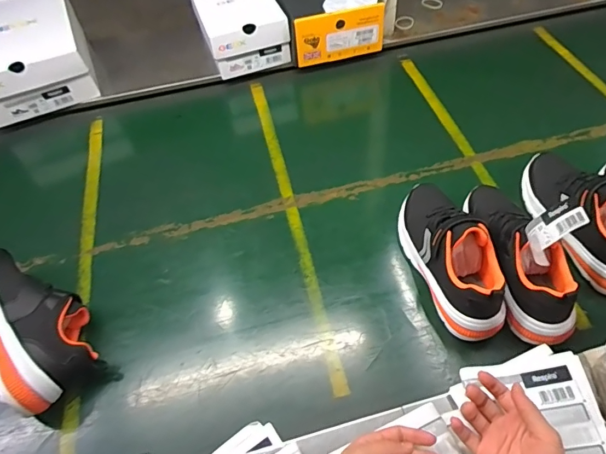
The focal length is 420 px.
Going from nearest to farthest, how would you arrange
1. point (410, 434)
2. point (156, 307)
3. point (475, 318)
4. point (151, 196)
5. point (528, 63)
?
point (410, 434)
point (475, 318)
point (156, 307)
point (151, 196)
point (528, 63)

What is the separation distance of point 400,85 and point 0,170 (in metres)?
0.944

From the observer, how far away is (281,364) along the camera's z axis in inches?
22.89

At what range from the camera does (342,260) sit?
678 millimetres

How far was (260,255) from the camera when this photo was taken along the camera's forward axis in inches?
27.25

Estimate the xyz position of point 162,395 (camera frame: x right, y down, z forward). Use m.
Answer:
(-0.183, 0.221, 0.567)

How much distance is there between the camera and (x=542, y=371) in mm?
494

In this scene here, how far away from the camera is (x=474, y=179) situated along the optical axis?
2.454ft

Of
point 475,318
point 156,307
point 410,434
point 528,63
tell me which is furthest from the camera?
point 528,63

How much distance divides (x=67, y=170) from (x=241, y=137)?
406mm

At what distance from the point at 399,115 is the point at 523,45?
33.0 centimetres

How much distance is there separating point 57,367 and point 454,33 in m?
1.018

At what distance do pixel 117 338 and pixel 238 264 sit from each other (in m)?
0.201

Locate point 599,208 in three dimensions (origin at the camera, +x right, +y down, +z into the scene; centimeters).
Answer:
(41.5, -2.6, 57.2)

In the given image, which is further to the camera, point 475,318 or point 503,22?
point 503,22

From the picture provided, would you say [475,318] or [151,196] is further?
[151,196]

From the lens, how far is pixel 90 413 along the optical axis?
22.58 inches

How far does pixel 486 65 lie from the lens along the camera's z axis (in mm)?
1061

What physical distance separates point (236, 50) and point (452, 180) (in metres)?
0.521

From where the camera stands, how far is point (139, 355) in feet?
1.987

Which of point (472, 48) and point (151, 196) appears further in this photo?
point (472, 48)

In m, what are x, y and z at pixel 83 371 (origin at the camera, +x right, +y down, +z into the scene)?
(-0.283, 0.188, 0.566)

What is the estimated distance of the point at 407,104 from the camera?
1088 millimetres
